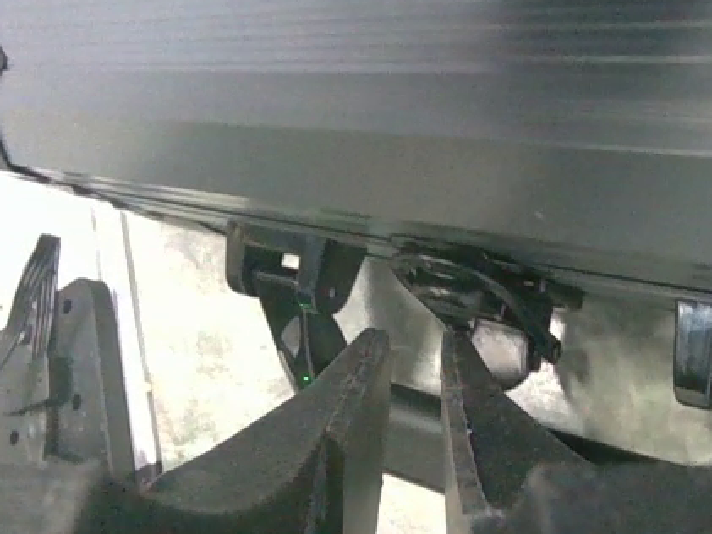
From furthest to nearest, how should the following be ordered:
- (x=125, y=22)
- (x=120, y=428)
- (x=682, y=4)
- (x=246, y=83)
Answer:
(x=120, y=428), (x=125, y=22), (x=246, y=83), (x=682, y=4)

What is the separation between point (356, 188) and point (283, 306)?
80mm

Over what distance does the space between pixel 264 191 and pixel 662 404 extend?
0.357ft

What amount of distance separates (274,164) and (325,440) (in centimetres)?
6.1

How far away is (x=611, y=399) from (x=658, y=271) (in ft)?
0.283

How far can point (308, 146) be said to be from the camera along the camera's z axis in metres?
0.127

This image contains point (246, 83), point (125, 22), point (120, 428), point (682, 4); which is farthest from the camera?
point (120, 428)

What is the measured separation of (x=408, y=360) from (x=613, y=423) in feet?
0.213

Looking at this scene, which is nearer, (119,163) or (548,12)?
(548,12)

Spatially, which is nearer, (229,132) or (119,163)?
(229,132)

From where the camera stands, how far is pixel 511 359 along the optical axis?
161mm

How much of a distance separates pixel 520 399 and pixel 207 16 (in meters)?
0.122

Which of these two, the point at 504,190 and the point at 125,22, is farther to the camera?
the point at 125,22

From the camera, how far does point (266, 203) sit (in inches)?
5.66

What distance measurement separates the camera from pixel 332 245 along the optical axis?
0.179m

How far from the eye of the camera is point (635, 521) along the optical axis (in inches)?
1.22

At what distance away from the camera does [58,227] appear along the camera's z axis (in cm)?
33.9

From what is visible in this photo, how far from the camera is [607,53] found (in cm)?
9.5

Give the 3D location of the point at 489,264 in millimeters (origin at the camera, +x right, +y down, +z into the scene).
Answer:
(26, -1, 140)

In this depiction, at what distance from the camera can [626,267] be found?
0.107 m

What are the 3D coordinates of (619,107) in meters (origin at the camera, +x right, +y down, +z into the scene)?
(0.035, -0.021, 0.093)

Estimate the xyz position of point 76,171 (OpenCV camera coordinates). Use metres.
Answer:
(-0.064, -0.022, 0.178)

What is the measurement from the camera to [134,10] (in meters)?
0.164
